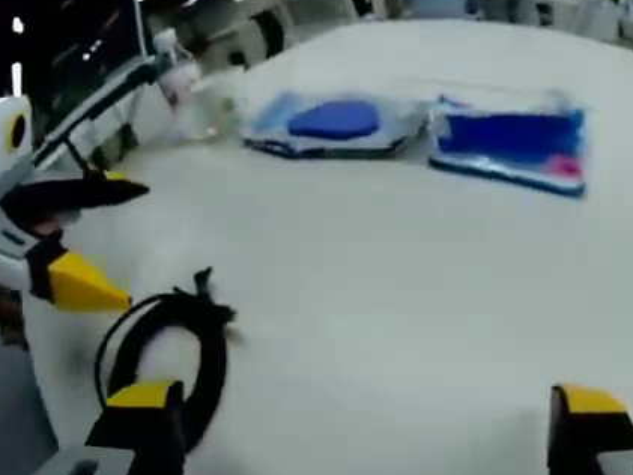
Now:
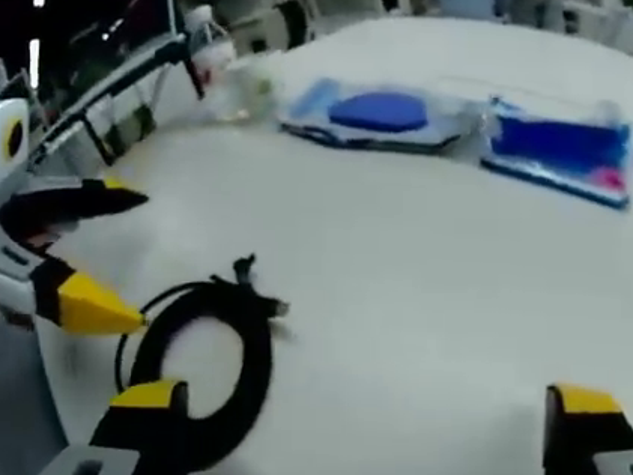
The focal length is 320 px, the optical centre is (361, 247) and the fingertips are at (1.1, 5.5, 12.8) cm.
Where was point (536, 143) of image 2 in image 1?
[486, 138]
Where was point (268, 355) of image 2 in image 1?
[224, 359]
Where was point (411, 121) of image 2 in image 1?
[363, 126]
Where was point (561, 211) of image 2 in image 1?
[517, 204]
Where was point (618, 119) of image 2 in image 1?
[569, 105]
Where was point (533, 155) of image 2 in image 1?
[483, 150]
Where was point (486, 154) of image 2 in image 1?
[434, 153]
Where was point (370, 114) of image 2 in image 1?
[325, 124]
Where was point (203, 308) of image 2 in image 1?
[170, 318]
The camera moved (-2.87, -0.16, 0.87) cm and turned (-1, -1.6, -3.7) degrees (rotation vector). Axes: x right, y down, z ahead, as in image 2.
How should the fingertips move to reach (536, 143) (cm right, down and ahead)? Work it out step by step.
Match in image 1: (486, 138)
Lens distortion: too large to triangulate
Depth ≈ 22.2 cm
Right of the camera ≈ 14.2 cm
Down from the camera ≈ -8.5 cm
Offset = (right, down, depth) − fingertips = (14.2, -8.5, 22.2) − (1.1, 5.5, 12.8) = (13.1, -14.0, 9.4) cm
Would closing now pinch that exact spot? no
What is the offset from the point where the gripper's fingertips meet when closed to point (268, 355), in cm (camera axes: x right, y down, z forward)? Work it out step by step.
Match in image 1: (224, 359)
Lens distortion: too large to triangulate
Depth ≈ 15.6 cm
Right of the camera ≈ -4.9 cm
Down from the camera ≈ 5.7 cm
Offset = (right, down, depth) − fingertips = (-4.9, 5.7, 15.6) − (1.1, 5.5, 12.8) = (-6.0, 0.2, 2.8) cm
Would closing now pinch that exact spot? no
